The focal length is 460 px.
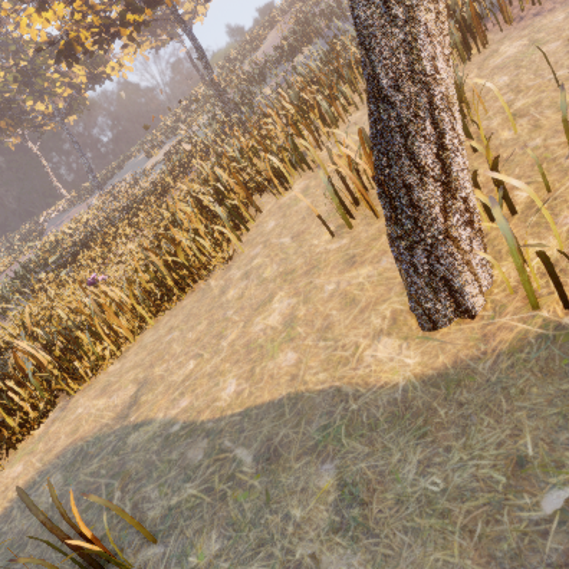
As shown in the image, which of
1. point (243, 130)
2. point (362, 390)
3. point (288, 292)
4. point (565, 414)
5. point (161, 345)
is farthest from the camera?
point (243, 130)

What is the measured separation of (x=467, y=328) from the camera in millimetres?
4188

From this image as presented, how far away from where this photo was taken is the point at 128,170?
163 ft

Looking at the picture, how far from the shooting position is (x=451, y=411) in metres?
3.54

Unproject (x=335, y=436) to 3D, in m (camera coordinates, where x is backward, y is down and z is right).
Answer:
(-4.07, 1.40, 0.47)

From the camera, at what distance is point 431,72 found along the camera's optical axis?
3545 mm

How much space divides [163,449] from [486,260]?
425 cm

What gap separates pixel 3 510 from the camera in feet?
20.5

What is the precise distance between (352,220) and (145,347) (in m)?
4.60

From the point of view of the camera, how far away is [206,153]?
2467 centimetres

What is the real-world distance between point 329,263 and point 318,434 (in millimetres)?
3261

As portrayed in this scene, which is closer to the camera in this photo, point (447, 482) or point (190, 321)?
point (447, 482)

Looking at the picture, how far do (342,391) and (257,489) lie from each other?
1.23 meters

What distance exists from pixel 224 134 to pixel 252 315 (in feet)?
68.5

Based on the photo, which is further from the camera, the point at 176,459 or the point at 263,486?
the point at 176,459

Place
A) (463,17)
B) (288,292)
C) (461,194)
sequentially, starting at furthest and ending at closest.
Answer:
(463,17), (288,292), (461,194)

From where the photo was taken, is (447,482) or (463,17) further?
(463,17)

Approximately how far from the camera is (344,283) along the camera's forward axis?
6222 millimetres

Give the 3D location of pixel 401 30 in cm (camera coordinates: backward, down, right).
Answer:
(-345, -179, 84)

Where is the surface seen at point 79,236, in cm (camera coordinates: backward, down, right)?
(-2917, -280, -1256)

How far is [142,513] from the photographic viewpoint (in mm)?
4681

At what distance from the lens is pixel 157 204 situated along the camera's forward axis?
2094cm

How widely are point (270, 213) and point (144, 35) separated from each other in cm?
4638
